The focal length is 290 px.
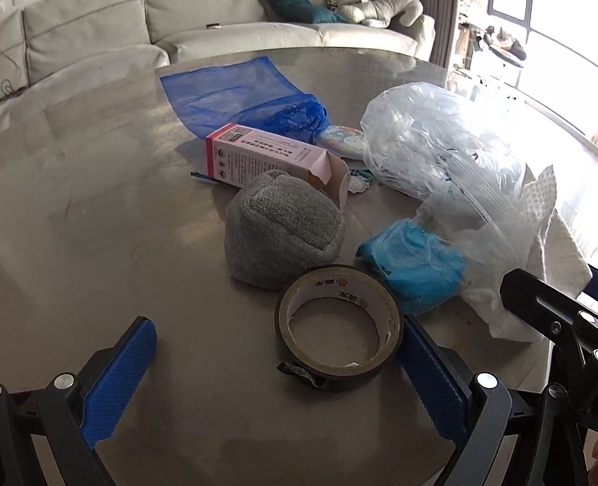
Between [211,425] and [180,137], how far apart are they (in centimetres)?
22.8

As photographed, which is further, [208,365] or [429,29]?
[429,29]

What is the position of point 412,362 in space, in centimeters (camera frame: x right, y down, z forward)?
(4.3, 4.4, 9.6)

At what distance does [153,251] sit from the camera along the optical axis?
0.142 meters

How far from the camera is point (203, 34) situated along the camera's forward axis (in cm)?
95.3

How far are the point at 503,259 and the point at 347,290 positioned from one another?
0.073 m

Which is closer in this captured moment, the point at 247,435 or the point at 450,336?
the point at 247,435

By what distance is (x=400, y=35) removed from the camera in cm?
139.2

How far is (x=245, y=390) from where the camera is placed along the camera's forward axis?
99 millimetres

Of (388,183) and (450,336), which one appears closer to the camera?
(450,336)

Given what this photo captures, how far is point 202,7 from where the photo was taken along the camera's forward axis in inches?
47.57

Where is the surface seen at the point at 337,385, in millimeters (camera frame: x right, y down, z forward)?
(15, 50, 95)

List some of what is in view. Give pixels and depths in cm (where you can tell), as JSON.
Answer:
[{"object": "blue mesh bag", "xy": [238, 94]}, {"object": "clear plastic bag", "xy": [438, 147]}, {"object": "pink carton", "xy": [267, 158], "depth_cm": 15.5}, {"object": "blue wad", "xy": [412, 263], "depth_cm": 12.0}, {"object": "grey sofa", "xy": [176, 18], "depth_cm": 117.3}, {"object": "glossy grey table", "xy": [58, 218], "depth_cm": 15.6}]

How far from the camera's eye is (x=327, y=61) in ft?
1.544

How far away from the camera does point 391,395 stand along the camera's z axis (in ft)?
0.326

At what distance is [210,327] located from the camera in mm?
116

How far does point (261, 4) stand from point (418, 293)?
6.449ft
